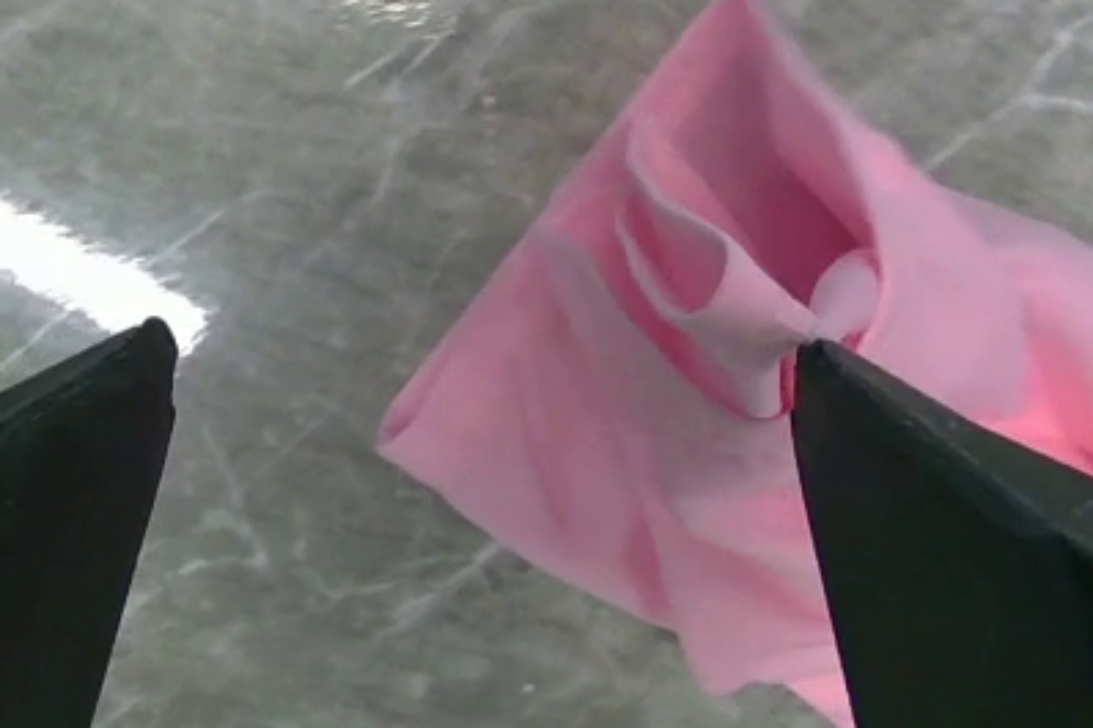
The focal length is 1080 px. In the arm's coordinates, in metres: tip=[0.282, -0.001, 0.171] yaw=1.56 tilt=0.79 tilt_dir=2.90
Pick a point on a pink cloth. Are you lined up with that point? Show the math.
Pink cloth: pixel (597, 416)
Where the gripper would land if it went straight down: (380, 228)
Gap right in the picture ≈ 0.064 m
Gap up in the picture ≈ -0.056 m
Picture right, in the arm's axes = (cos(yaw), sin(yaw)) = (cos(1.56), sin(1.56)) = (0.011, 1.000)
Picture up, in the arm's axes = (-sin(yaw), cos(yaw)) = (-1.000, 0.011)
Move = gap right × picture right + gap up × picture up = 0.064 × (0.011, 1.000) + (-0.056) × (-1.000, 0.011) = (0.057, 0.063) m
Goal = tip + move = (0.282, -0.001) + (0.057, 0.063) = (0.339, 0.062) m
Length of the move = √(0.057² + 0.063²) = 0.085 m
Lined up (within 0.02 m)? 0.085 ≥ 0.02, so no
